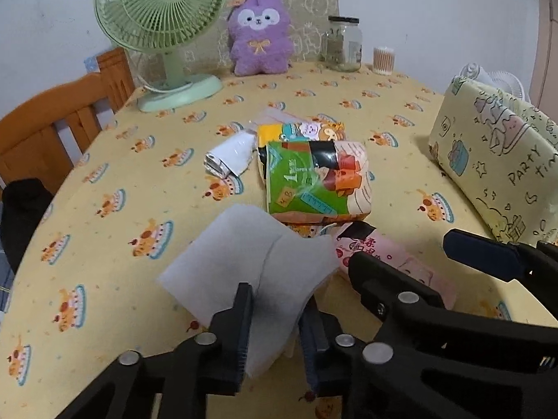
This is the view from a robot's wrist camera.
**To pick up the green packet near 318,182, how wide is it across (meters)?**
About 0.071m

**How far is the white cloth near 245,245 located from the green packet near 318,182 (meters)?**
About 0.065m

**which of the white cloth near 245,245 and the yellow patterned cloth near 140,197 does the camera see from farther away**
The yellow patterned cloth

